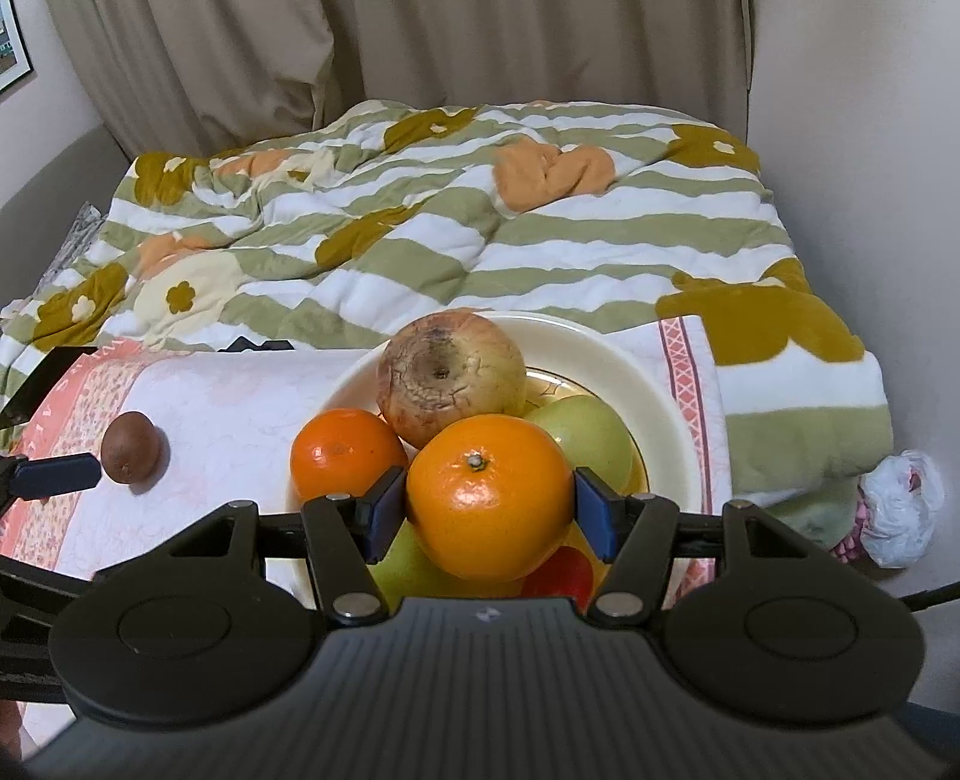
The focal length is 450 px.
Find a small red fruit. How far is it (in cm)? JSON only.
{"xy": [564, 573], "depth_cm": 16.4}
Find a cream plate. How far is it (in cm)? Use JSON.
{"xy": [666, 414], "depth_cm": 20.1}
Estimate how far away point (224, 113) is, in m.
1.060
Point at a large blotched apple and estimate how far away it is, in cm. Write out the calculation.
Location: (450, 378)
Edge pixels: (376, 398), (519, 349)
Apparent size = √((519 - 376)² + (398 - 349)²) = 151 px
True size ≈ 7.0 cm
Depth = focal length × true size / apparent size = 450 × 7.0 / 151 = 20.9 cm
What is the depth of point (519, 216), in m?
0.696
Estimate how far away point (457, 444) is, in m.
0.125
